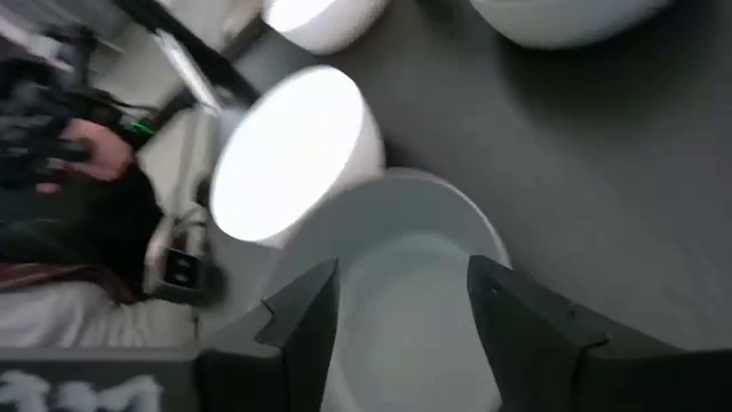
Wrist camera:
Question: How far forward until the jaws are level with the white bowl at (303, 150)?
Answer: 0.26 m

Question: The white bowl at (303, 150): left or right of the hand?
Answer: left

